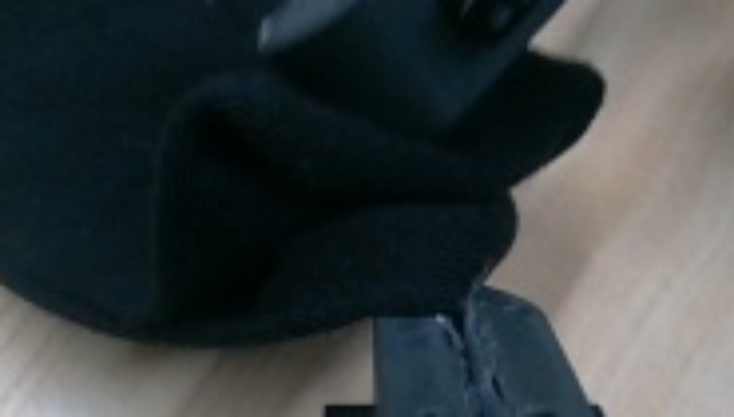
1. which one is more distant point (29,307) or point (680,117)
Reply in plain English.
Probably point (680,117).
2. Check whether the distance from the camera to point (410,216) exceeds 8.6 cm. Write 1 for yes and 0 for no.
1
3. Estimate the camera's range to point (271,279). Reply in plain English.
Estimated at 13.1 cm.
